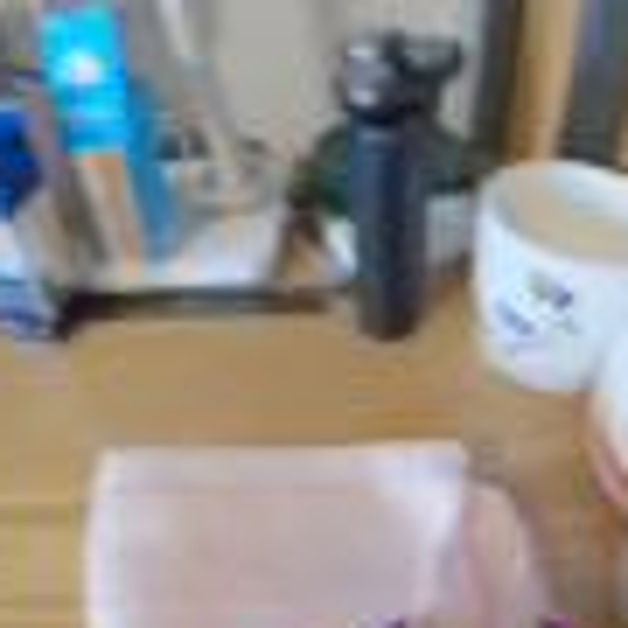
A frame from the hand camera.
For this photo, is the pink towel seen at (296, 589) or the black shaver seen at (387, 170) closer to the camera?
the pink towel
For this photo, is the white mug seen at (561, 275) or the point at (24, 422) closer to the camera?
the white mug seen at (561, 275)
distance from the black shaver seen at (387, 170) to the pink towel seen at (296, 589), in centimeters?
18.1 centimeters
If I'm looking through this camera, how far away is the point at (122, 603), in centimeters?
18.9 centimeters
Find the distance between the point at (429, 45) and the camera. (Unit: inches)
9.3 inches
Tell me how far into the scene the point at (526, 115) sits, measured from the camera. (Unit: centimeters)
45.2 centimeters
